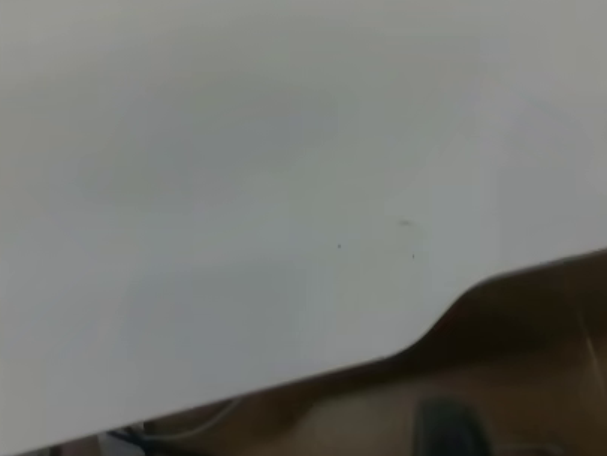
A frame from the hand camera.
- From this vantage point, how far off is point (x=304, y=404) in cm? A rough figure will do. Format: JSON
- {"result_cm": 115}
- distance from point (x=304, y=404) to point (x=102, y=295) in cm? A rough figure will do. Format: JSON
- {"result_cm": 75}
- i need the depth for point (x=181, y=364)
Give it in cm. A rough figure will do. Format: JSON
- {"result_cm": 43}
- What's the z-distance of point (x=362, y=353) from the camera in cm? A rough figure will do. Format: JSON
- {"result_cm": 43}
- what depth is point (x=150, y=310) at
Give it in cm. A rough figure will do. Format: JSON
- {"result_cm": 43}
